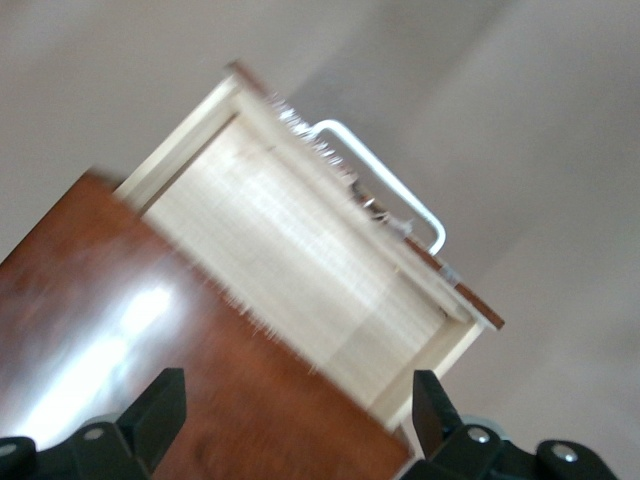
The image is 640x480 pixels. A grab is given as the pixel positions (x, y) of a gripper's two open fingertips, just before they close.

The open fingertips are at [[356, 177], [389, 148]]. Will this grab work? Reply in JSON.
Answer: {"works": true}

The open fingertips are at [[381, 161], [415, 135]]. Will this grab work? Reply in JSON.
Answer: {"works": false, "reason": "misses"}

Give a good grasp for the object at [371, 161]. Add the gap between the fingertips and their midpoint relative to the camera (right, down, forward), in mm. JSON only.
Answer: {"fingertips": [[372, 180], [391, 161]], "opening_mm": 35, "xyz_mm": [77, -96, 510]}

